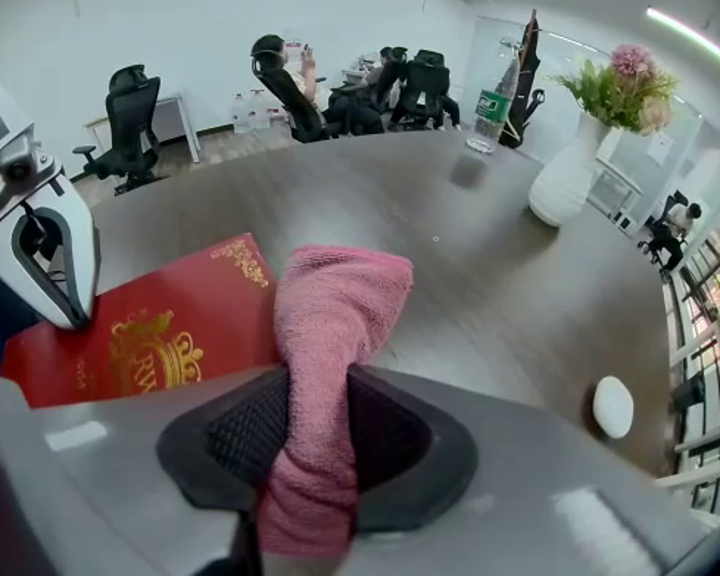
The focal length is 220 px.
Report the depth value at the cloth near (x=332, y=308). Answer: 4.2 inches, roughly.
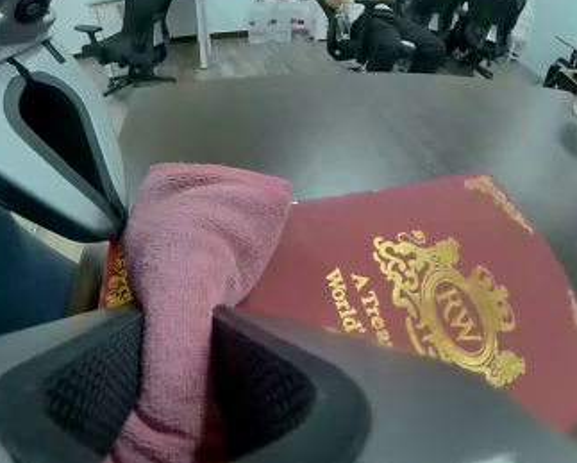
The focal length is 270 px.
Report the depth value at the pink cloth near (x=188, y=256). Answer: 4.0 inches, roughly.
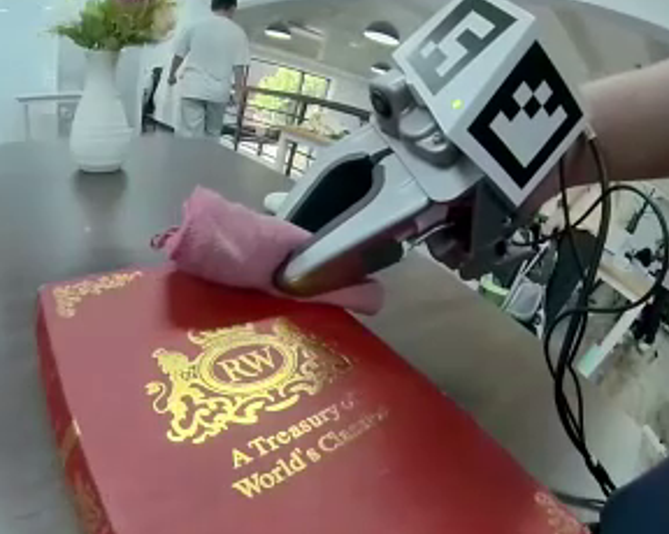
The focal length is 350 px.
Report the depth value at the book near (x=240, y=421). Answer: 5.1 inches, roughly.
